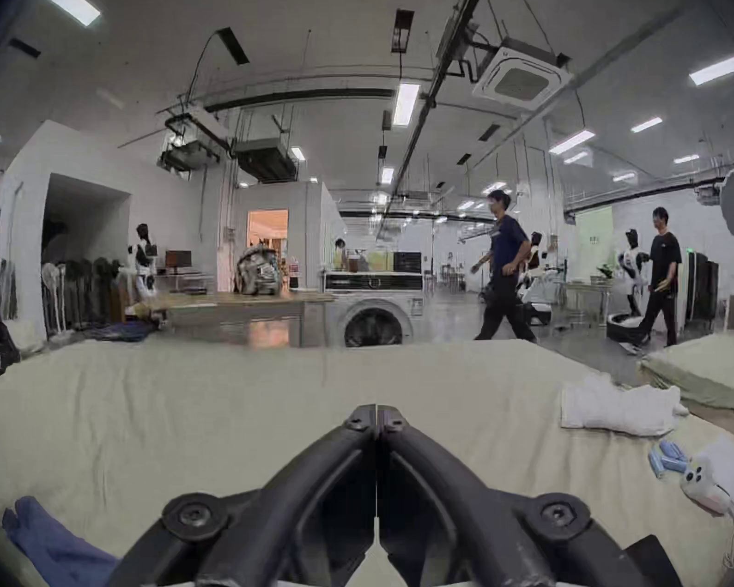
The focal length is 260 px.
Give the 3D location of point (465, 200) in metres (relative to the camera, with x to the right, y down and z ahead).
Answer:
(3.236, -3.072, 7.937)

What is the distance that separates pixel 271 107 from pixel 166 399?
7361mm

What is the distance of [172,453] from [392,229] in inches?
321.25

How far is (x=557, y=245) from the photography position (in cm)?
550.8

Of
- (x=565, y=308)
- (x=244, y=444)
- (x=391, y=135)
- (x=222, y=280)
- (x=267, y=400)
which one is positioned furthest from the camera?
(x=391, y=135)

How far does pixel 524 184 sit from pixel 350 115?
5050 millimetres

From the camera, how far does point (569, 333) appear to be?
124.03 inches

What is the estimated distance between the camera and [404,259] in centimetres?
793.1

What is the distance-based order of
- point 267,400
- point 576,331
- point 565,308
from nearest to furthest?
point 267,400 < point 576,331 < point 565,308

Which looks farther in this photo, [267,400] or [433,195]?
[433,195]

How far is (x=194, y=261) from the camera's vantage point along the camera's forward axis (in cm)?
553.9

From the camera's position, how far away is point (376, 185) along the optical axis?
26.965ft

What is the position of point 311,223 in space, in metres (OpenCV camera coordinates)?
(-1.402, -1.752, 6.380)

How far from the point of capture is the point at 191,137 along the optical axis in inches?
170.51

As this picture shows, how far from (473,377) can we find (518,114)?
25.453 ft

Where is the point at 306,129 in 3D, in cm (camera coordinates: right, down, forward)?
(-183.8, -484.0, 668.3)

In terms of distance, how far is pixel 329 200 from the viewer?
23.663ft

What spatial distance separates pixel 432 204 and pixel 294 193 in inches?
170.22

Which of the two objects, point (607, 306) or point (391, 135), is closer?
point (607, 306)

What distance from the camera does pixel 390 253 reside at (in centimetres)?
792.0

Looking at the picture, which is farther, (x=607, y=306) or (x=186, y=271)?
(x=186, y=271)

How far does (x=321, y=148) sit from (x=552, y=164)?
7.132 meters

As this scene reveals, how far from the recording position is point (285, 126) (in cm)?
643.6
